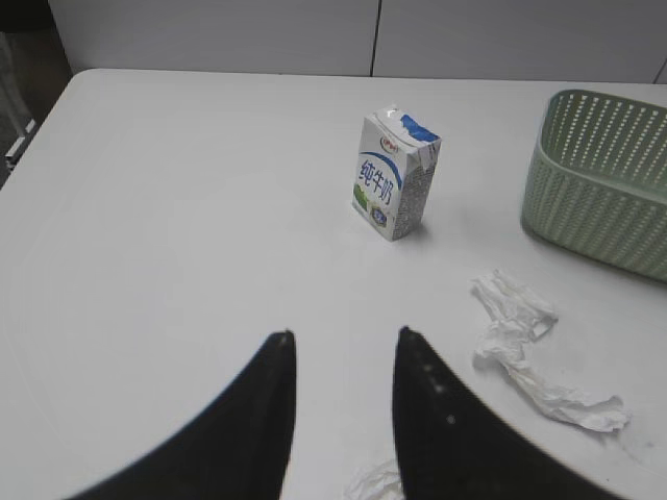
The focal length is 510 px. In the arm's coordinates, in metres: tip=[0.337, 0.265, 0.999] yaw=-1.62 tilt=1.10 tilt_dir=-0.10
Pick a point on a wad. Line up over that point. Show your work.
Wad: at (377, 480)
Spot straight below the gripper: below the picture
Error right in the picture ≈ 0.052 m
Error up in the picture ≈ 0.054 m
Picture right, in the arm's axes = (cos(yaw), sin(yaw)) = (cos(-1.62), sin(-1.62)) = (-0.049, -0.999)
Picture up, in the arm's axes = (-sin(yaw), cos(yaw)) = (0.999, -0.049)
Move = error right × picture right + error up × picture up = 0.052 × (-0.049, -0.999) + 0.054 × (0.999, -0.049) = (0.051, -0.055) m
New position = tip + move = (0.337, 0.265) + (0.051, -0.055) = (0.388, 0.210) m
Length of the move = √(0.051² + (-0.055)²) = 0.075 m
Lined up before the move (within 0.02 m)? 0.075 ≥ 0.02, so no
